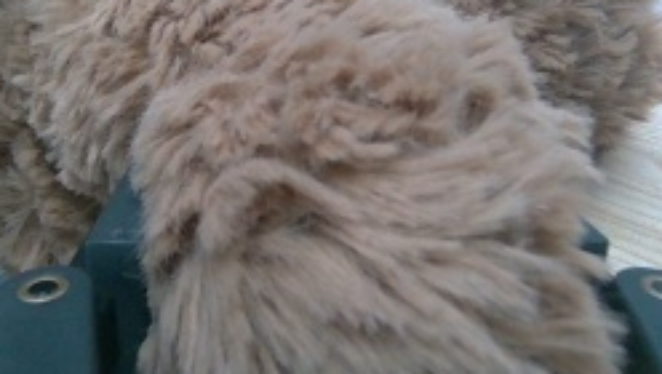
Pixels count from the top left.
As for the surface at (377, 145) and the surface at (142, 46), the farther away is the surface at (142, 46).
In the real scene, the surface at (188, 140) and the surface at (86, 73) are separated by 34 millimeters, point to point.
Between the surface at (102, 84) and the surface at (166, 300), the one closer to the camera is the surface at (166, 300).
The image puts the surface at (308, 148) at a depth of 73 millimeters.
